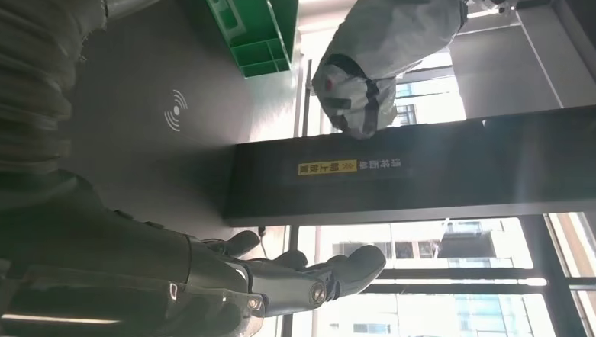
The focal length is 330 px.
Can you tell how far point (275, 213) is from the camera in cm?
Estimated at 49.1 centimetres.

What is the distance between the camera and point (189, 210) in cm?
Looks like 42.9 centimetres.

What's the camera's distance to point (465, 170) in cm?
About 45.5 centimetres.

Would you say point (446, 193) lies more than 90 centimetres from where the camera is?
No

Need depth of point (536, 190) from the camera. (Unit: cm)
Around 42.1 centimetres.

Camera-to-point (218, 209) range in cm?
About 50.3 centimetres from the camera.

